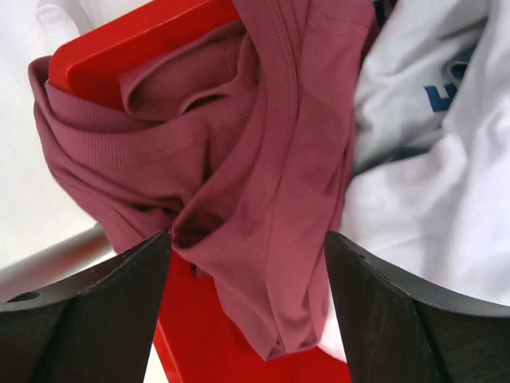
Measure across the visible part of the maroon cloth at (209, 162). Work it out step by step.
True size ≈ 17.9 cm
Opposite edges: (40, 135), (346, 184)
Apparent size = √((346 - 40)² + (184 - 135)²) = 310 px
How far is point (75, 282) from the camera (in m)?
0.084
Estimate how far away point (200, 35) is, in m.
0.191
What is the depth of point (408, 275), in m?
0.092
